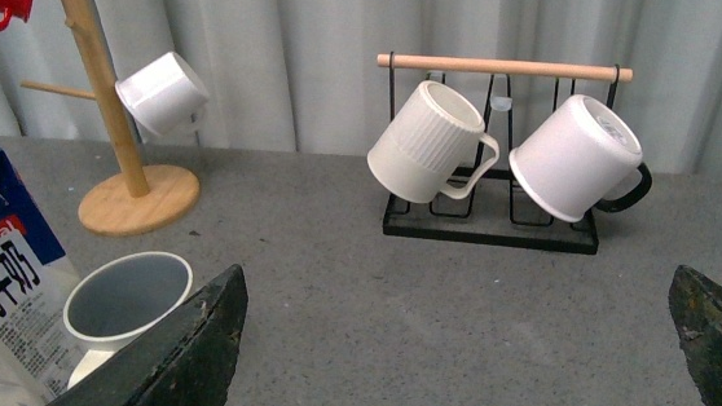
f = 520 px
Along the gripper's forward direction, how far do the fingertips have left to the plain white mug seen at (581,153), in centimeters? ~31.6 centimeters
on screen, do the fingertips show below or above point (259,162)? below
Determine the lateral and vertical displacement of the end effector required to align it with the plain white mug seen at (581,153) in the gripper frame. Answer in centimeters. right 14.3 centimeters, then down 14.7 centimeters
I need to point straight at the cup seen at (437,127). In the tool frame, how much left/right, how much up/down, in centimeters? right 2.0 centimeters, then down 13.5 centimeters
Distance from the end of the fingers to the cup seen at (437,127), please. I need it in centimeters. ~36.9 centimeters
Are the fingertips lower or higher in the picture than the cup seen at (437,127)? lower
